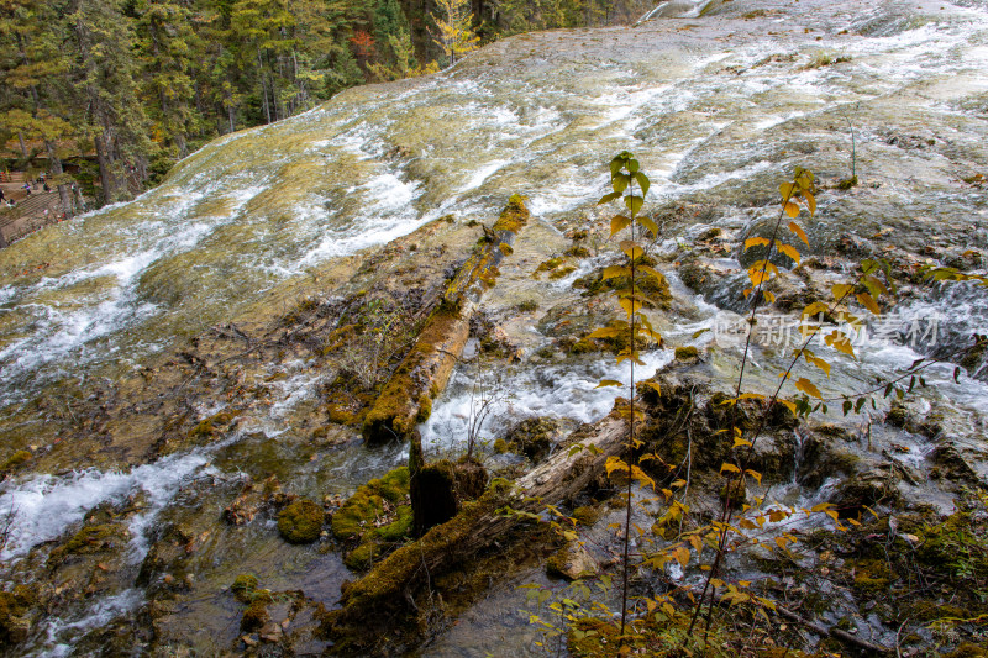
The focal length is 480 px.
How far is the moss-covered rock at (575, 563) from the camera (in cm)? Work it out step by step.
Edges: (546, 564), (597, 564)
Real size ≈ 34.7 cm
Apparent size = 597 - 546 = 51 px
Depth = focal length · real size / apparent size = 480 · 34.7 / 51 = 326.6 cm
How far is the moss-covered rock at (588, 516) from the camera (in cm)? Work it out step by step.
Edges: (572, 515), (600, 515)
Real size ≈ 21.7 cm
Apparent size = 600 - 572 = 28 px
Depth = focal length · real size / apparent size = 480 · 21.7 / 28 = 372.0 cm
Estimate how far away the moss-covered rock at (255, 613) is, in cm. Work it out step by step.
Edges: (255, 600), (255, 630)
Real size ≈ 20.2 cm
Apparent size = 630 - 600 = 30 px
Depth = focal length · real size / apparent size = 480 · 20.2 / 30 = 323.2 cm
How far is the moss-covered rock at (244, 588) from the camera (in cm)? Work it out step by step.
Edges: (252, 574), (237, 599)
Real size ≈ 21.4 cm
Apparent size = √((252 - 237)² + (599 - 574)²) = 29 px
Depth = focal length · real size / apparent size = 480 · 21.4 / 29 = 354.2 cm
